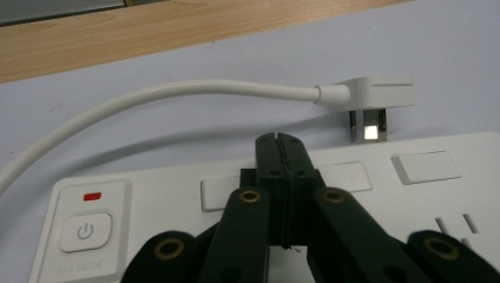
The plug would fall on which page of a book spread, left or right, if the image is printed as-is?
A) left B) right
B) right
If a scanner swept across the photo starting from its right edge, which would it reach first, the power button near <85, 232> or the power strip?
A) the power button B) the power strip
B) the power strip
Loading items starting from the right side of the image, is the red indicator loaded after or before the plug?
A) before B) after
B) after
Looking at a see-through print of this image from behind, is the power strip to the left or right of the red indicator?
A) right B) left
B) left
